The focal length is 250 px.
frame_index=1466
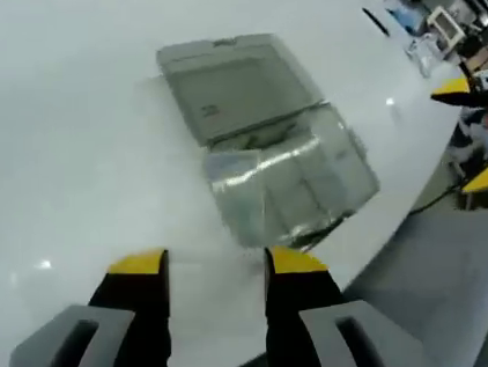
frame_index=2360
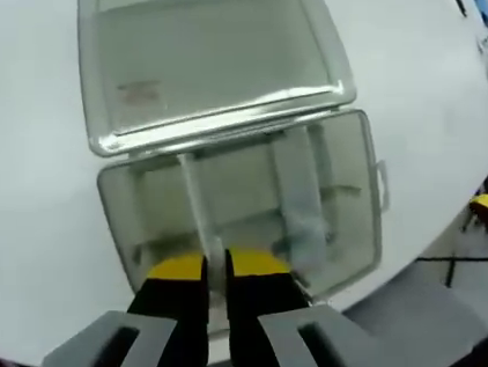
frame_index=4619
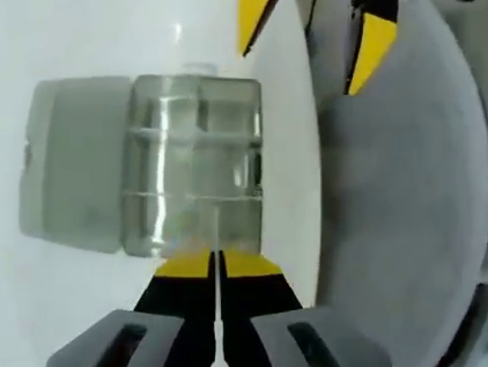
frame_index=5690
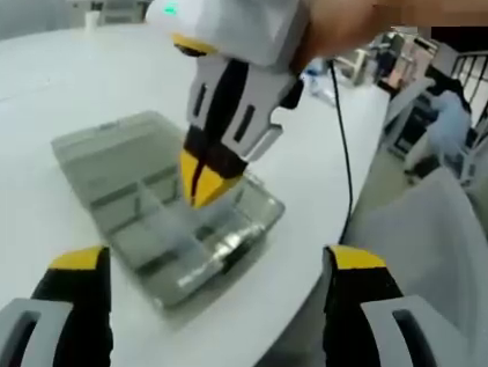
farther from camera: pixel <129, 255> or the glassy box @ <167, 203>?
The glassy box @ <167, 203>.
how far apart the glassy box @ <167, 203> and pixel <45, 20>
1.132 metres.
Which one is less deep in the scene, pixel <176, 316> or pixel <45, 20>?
Pixel <176, 316>.
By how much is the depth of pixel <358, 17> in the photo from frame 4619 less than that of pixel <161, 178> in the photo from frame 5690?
0.144 metres.
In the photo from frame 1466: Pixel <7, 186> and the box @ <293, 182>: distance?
0.301 metres.
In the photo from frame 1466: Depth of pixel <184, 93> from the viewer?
0.216 metres.
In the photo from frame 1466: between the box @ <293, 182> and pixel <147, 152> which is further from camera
The box @ <293, 182>.
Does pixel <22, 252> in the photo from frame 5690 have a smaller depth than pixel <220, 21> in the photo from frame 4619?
Yes.
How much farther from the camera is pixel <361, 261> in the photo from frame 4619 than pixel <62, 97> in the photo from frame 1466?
0.051 metres.
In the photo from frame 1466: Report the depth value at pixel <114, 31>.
0.248 metres.
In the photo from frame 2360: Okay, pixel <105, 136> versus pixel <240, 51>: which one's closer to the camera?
Pixel <105, 136>.
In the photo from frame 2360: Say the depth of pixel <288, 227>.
0.186 metres.
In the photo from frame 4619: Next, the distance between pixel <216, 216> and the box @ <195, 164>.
0.055 metres.
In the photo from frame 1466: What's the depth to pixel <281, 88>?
0.267 metres.
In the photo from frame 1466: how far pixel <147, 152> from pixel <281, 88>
0.165 metres.
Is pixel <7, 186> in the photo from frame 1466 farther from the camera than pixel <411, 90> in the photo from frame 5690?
No.
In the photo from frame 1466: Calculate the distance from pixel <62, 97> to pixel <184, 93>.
0.142 metres.
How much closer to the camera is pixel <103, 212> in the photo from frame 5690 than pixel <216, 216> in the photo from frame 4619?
0.046 metres.
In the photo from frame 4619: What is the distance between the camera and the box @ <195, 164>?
0.244 metres.
